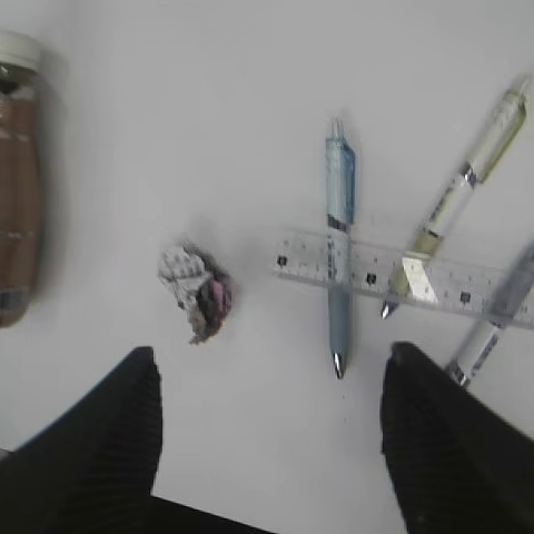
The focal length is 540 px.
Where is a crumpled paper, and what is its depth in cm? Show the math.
Pixel: (196, 292)
Edge pixels: (179, 244), (220, 328)
Size in pixels = √((220 − 179)² + (328 − 244)²) = 93 px
Actual size ≈ 5.3 cm
Depth = focal length × actual size ÷ size in pixels = 540 × 5.3 ÷ 93 = 30.8 cm
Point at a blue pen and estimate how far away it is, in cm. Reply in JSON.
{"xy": [338, 246], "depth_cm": 30.2}
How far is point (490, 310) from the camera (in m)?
0.291
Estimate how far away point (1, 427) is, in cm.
36.3
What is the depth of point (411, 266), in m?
0.298
